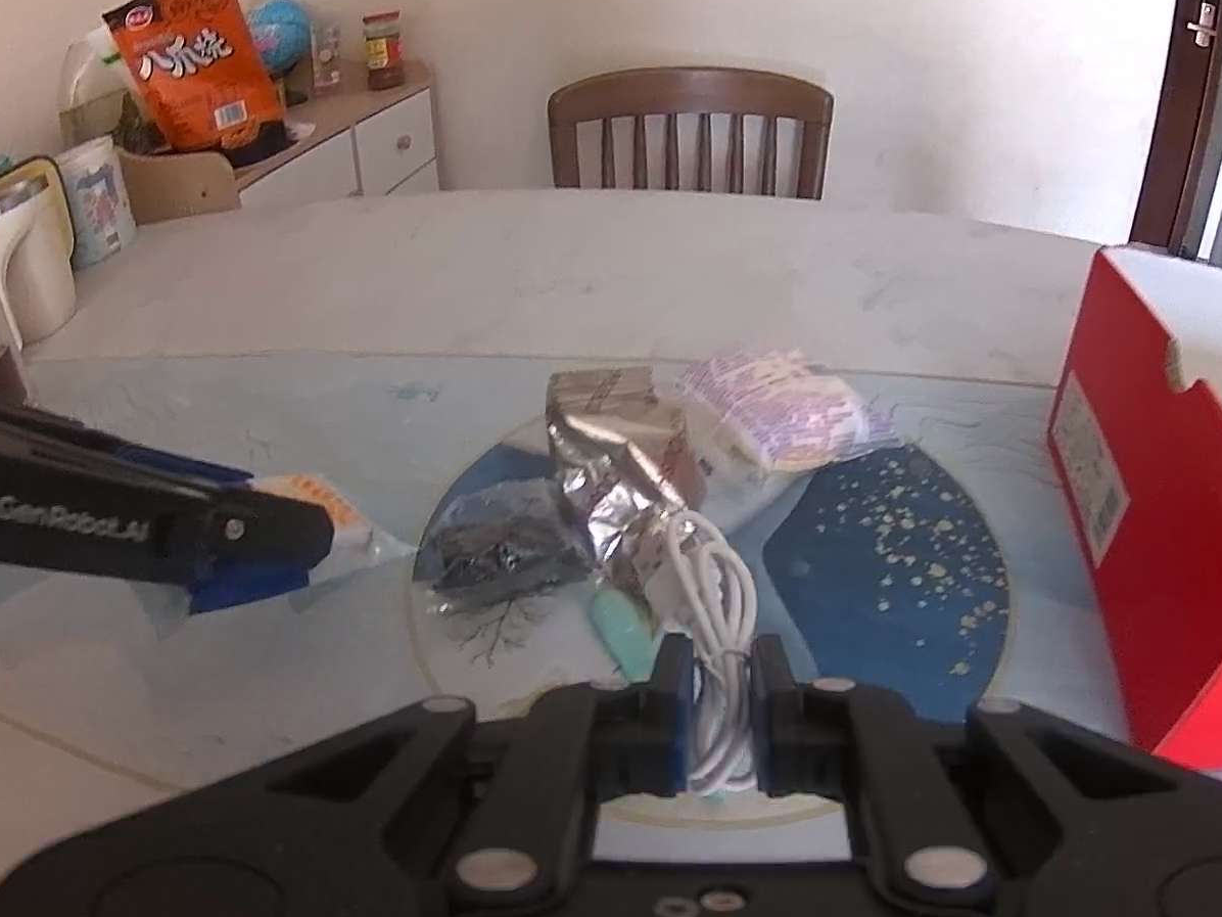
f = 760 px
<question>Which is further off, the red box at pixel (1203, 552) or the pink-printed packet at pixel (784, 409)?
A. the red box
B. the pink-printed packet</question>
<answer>B</answer>
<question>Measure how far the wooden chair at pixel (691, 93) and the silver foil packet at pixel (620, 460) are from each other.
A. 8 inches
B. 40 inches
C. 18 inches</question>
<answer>B</answer>
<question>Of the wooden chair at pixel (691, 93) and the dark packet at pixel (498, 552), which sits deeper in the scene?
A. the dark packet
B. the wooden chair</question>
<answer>B</answer>
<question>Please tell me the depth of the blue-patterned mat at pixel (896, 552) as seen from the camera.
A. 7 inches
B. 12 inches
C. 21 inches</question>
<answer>B</answer>
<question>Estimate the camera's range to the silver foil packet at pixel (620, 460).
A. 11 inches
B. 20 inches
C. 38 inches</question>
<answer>A</answer>
